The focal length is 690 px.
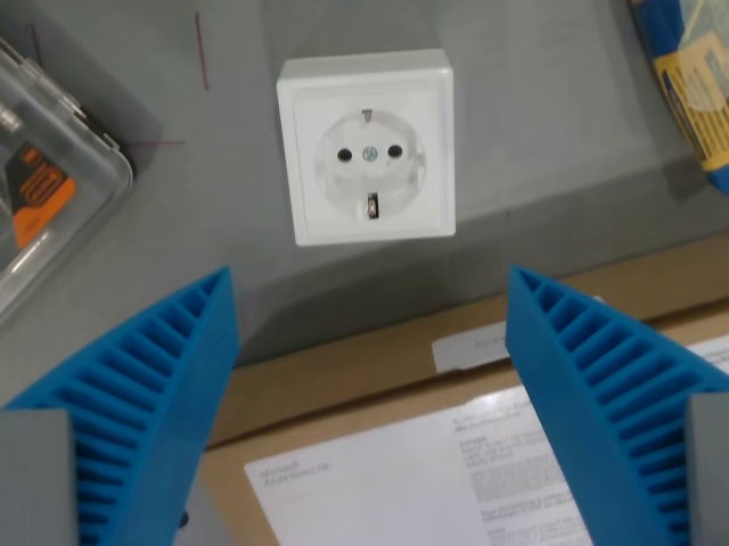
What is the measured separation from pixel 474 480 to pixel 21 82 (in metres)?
0.24

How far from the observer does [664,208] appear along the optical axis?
30.5cm

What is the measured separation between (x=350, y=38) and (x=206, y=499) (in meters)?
0.25

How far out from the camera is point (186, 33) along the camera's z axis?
0.891 ft

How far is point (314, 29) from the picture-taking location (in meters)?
0.27

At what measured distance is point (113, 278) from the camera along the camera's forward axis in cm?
31.6

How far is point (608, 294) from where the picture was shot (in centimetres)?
29.0

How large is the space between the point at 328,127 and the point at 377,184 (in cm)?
3.3

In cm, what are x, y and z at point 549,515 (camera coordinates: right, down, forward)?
(7.8, 10.1, 29.8)

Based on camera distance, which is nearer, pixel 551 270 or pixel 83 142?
pixel 83 142

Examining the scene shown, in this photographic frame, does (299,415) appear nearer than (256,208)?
Yes

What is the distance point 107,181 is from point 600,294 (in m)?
0.21

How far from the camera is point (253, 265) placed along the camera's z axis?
0.31 m

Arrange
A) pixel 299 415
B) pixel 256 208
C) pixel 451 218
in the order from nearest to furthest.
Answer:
pixel 451 218, pixel 299 415, pixel 256 208

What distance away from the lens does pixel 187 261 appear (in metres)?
0.31

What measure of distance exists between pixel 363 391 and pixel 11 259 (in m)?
0.16

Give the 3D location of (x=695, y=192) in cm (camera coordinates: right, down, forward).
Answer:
(14.2, -3.8, 30.2)

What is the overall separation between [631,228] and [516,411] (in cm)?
10.1

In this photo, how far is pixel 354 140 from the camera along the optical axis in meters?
0.26

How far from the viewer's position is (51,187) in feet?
0.90

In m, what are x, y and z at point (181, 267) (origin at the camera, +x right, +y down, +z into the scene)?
(-0.085, -0.006, 0.314)

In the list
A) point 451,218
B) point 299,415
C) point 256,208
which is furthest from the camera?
point 256,208

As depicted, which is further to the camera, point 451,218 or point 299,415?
point 299,415
